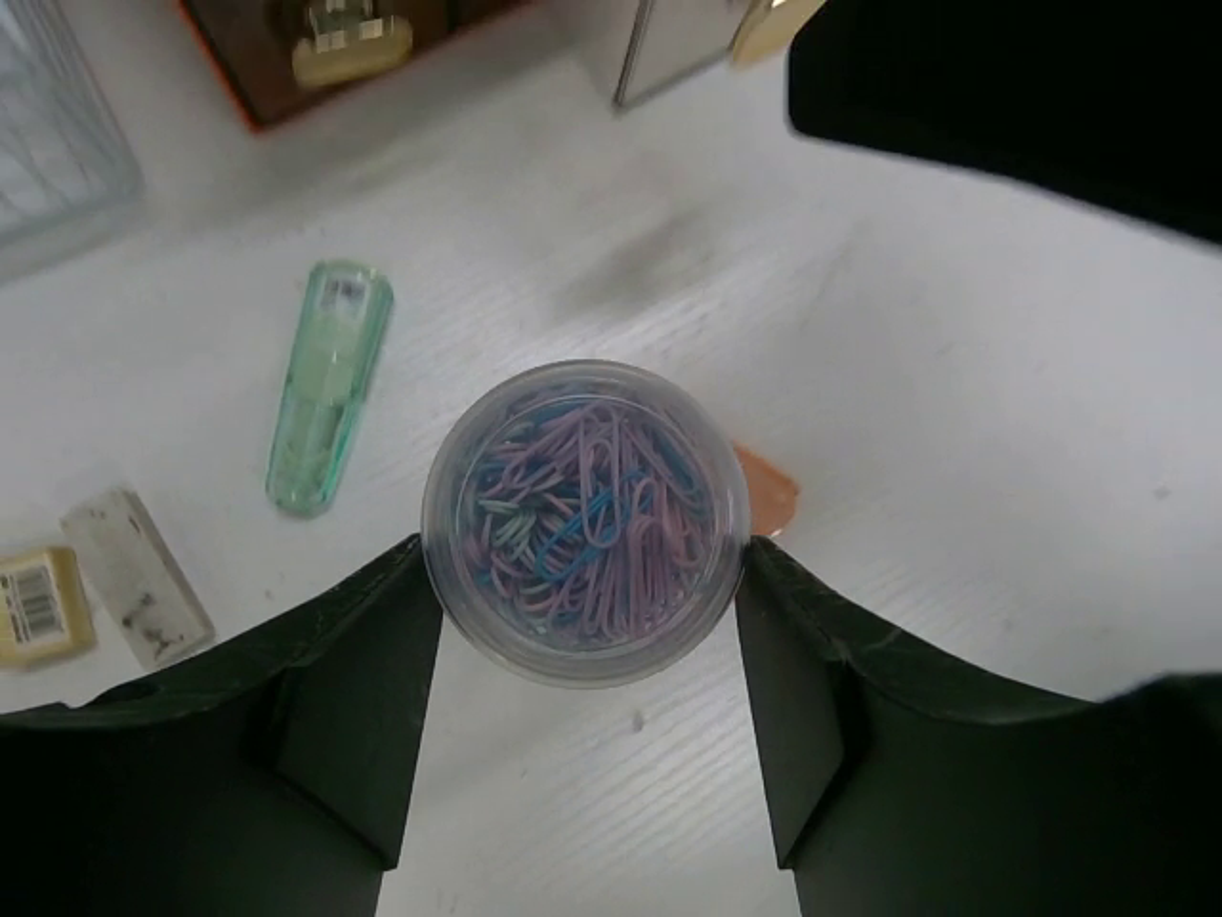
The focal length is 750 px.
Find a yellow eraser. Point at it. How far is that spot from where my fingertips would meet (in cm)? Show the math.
Where the fingertips would meet: at (586, 550), depth ≈ 14.9 cm
Yellow eraser: at (44, 610), depth ≈ 22.5 cm
Forward = object depth - fingertip depth = 22.5 - 14.9 = 7.6 cm
Right of the fingertips ≈ -16.8 cm
Down from the fingertips ≈ 2.7 cm
Distance = sqrt(forward^2 + right^2 + down^2) = sqrt(7.6^2 + (-16.8)^2 + 2.7^2) = 18.6 cm
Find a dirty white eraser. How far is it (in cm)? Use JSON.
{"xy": [125, 558], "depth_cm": 23.1}
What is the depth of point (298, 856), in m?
0.081
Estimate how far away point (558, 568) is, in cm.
13.6
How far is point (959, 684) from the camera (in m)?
0.073
